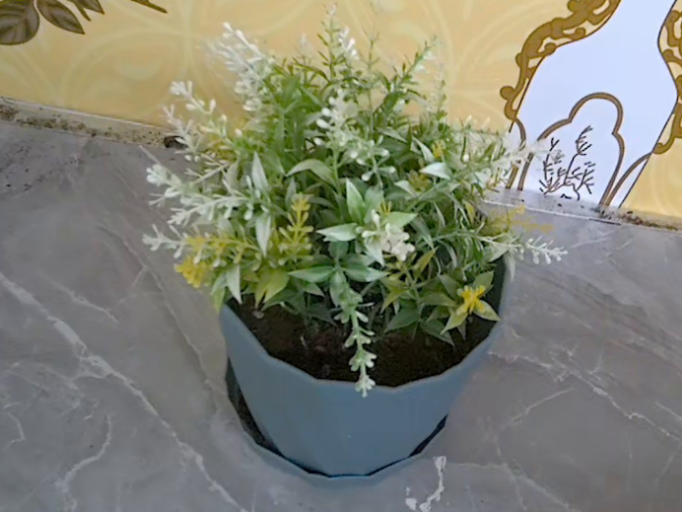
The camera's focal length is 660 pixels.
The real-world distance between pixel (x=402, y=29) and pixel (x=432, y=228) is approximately 24 cm.
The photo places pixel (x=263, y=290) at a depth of 27 cm.
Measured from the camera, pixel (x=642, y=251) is 51 cm away.
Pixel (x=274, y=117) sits 27 cm from the camera.
